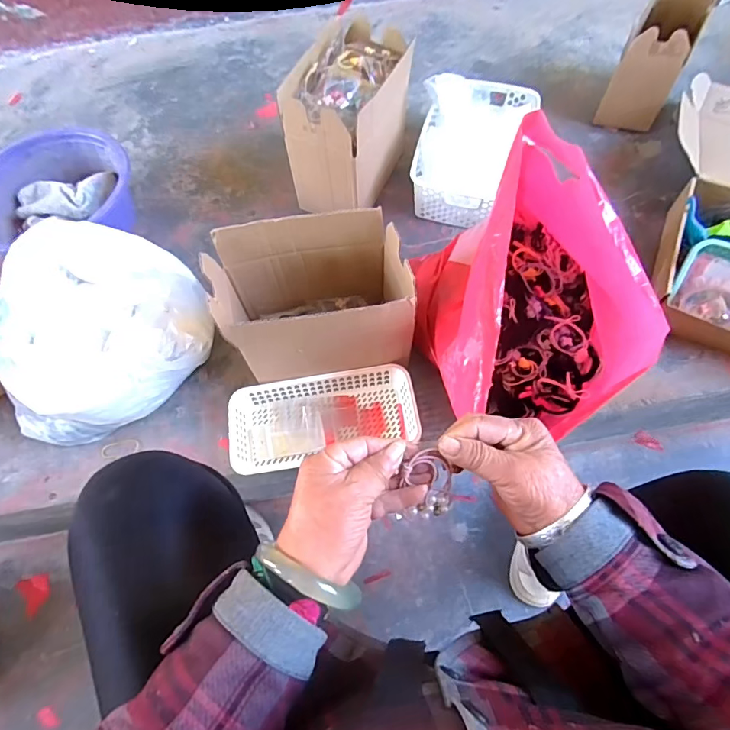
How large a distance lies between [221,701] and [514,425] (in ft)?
0.827

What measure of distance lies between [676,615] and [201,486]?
38.0cm

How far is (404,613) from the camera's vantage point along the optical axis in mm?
732

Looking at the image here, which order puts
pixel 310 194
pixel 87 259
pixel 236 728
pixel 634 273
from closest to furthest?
pixel 236 728 → pixel 634 273 → pixel 87 259 → pixel 310 194

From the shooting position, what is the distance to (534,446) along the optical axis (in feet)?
1.073

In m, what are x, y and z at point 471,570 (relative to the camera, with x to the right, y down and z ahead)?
(0.178, 0.343, 0.760)

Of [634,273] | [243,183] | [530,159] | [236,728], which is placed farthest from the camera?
[243,183]

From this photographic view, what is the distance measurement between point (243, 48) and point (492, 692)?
1363mm

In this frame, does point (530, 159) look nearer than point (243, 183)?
Yes

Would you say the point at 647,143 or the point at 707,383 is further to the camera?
the point at 647,143

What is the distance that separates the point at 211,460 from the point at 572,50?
4.065 ft

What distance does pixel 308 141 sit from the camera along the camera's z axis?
28.53 inches

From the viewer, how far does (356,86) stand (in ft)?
2.343

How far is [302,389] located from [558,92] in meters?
0.914

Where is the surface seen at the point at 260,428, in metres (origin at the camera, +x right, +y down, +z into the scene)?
(-0.160, 0.097, 0.683)

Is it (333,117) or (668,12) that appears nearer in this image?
(333,117)

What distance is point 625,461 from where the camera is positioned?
84.4 cm

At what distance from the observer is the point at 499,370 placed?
61.2 cm

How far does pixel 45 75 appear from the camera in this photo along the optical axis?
1.124 metres

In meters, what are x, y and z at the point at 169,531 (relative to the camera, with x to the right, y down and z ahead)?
(-0.170, 0.144, 0.388)

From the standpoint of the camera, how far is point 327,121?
68.4 cm

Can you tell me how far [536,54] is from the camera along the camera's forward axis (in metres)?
1.105

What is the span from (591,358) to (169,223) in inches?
30.53
